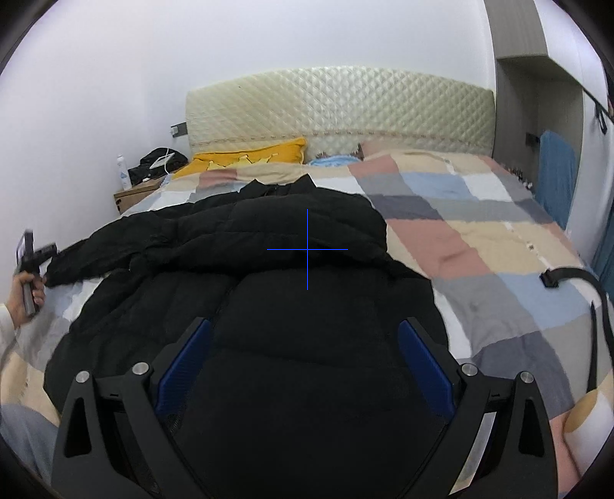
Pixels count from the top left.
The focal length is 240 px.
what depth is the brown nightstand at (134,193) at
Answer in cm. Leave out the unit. 107.8
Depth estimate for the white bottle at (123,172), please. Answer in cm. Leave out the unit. 103.4
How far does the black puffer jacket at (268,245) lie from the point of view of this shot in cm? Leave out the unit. 34.5
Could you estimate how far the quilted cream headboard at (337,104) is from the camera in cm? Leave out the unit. 99.6
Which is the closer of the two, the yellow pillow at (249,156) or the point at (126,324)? point at (126,324)
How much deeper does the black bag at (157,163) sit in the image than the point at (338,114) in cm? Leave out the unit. 20.6
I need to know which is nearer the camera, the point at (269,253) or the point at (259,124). point at (269,253)
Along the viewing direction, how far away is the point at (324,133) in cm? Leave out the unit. 108.2
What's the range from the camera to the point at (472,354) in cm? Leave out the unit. 23.7
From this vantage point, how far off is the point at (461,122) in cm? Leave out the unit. 88.8
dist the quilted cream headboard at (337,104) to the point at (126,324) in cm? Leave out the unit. 119.8
